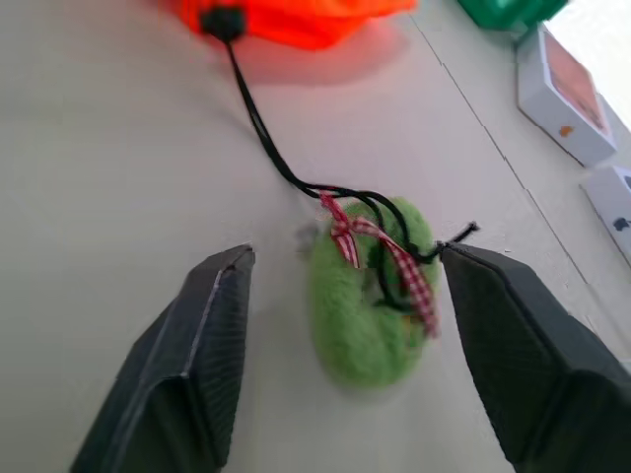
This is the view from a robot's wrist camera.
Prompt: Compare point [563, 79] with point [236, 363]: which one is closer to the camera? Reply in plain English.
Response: It's point [236, 363].

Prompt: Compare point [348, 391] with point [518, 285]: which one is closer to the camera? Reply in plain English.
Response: It's point [518, 285].

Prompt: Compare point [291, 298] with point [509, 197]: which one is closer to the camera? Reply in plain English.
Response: It's point [291, 298].

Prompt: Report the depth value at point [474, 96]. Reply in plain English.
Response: Roughly 0.315 meters from the viewpoint.

